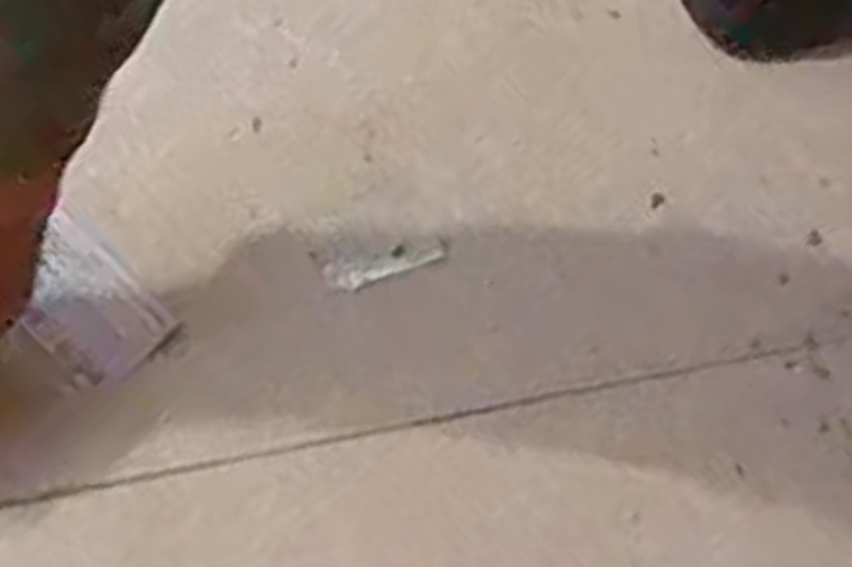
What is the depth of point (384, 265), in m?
0.609
